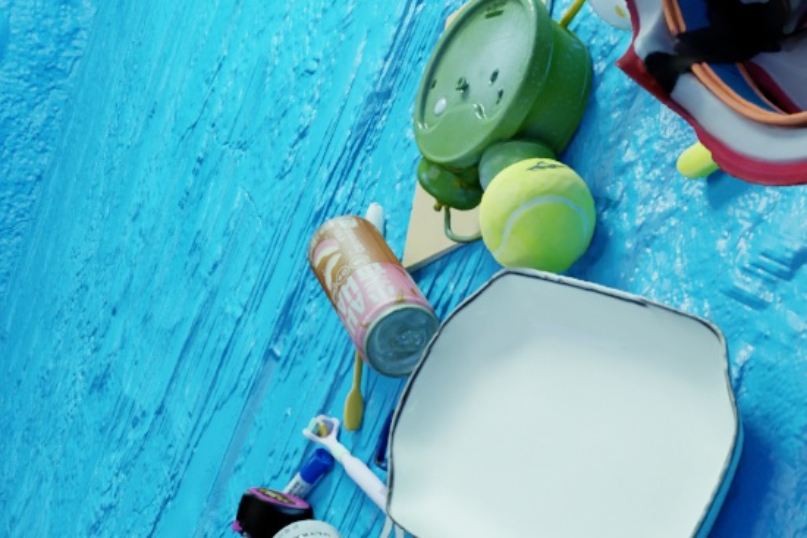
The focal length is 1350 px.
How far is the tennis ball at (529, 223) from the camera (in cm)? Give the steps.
Edge pixels: (478, 215), (596, 215)
Physical size parallel to the image plane ~ 6.6 cm
Size in the image = 596 - 478 = 118 px
Depth = focal length * physical size / size in the image = 1350 * 6.6 / 118 = 75.5 cm
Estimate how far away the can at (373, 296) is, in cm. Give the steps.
Edge pixels: (322, 225), (418, 363)
Physical size parallel to the image plane ~ 11.8 cm
Size in the image = sqrt((418 - 322)**2 + (363 - 225)**2) = 168 px
Depth = focal length * physical size / size in the image = 1350 * 11.8 / 168 = 94.8 cm
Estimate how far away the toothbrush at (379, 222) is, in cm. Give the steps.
Edge pixels: (376, 202), (352, 432)
Physical size parallel to the image plane ~ 17.4 cm
Size in the image = sqrt((376 - 352)**2 + (432 - 202)**2) = 231 px
Depth = focal length * physical size / size in the image = 1350 * 17.4 / 231 = 101.7 cm
